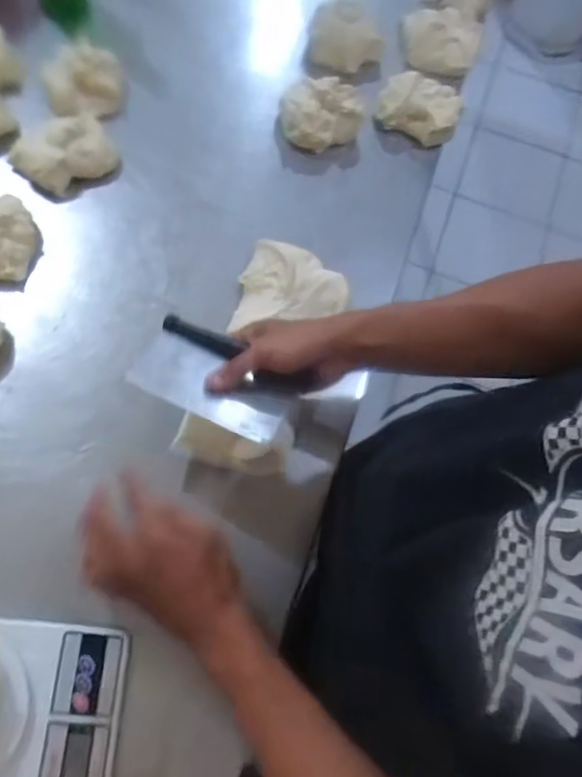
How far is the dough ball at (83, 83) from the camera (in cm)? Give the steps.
Endpoints: (41, 77), (124, 77)
Real size ≈ 11.0 cm
Apparent size = 124 - 41 = 83 px
Focal length ≈ 570 px
Depth = focal length × real size / apparent size = 570 × 11.0 / 83 = 75.5 cm
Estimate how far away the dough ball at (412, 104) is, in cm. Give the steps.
Endpoints: (380, 91), (457, 125)
Real size ≈ 11.3 cm
Apparent size = √((457 - 380)² + (125 - 91)²) = 84 px
Depth = focal length × real size / apparent size = 570 × 11.3 / 84 = 76.7 cm
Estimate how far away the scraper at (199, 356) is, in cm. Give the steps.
Endpoints: (148, 345), (289, 413)
Real size ≈ 15.0 cm
Apparent size = √((289 - 148)² + (413 - 345)²) = 157 px
Depth = focal length × real size / apparent size = 570 × 15.0 / 157 = 54.5 cm
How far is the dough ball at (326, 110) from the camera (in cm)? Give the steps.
Endpoints: (278, 115), (364, 114)
Real size ≈ 11.3 cm
Apparent size = √((364 - 278)² + (115 - 114)²) = 86 px
Depth = focal length × real size / apparent size = 570 × 11.3 / 86 = 74.9 cm
